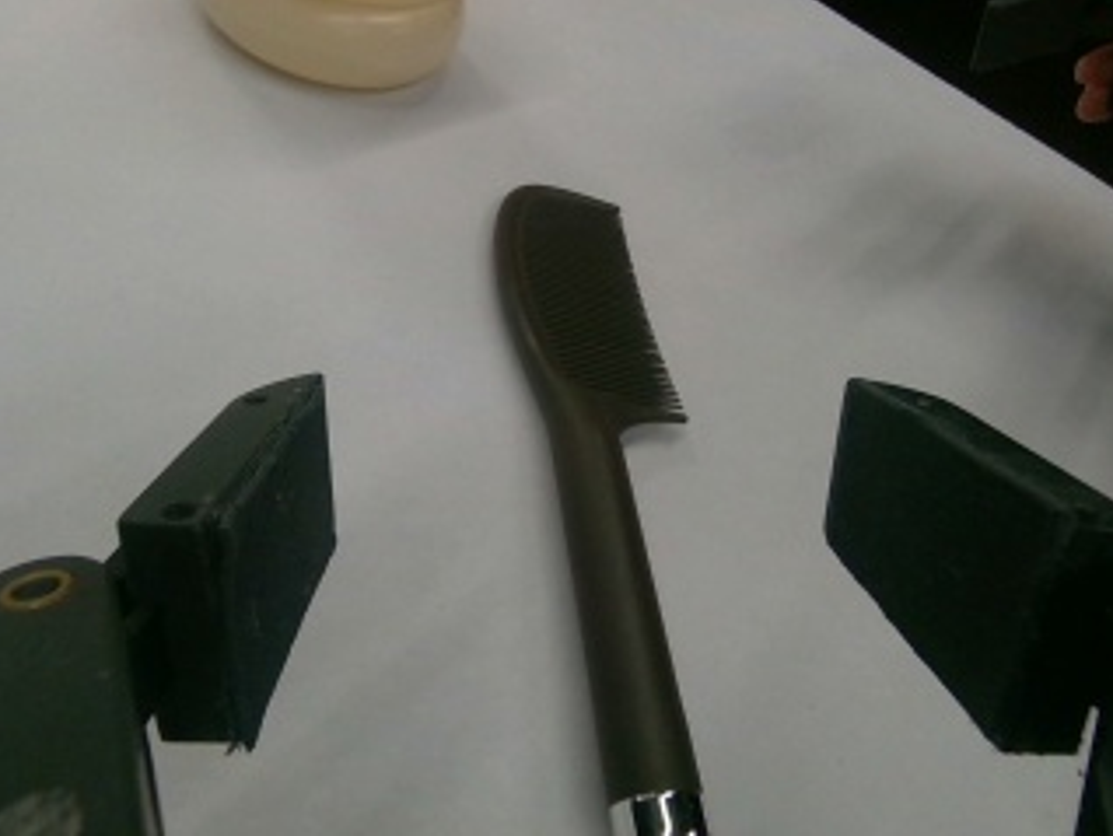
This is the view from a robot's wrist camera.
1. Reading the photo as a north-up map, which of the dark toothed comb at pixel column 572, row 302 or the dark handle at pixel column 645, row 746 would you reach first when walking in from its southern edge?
the dark handle
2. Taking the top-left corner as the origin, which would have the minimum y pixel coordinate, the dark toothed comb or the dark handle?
the dark toothed comb
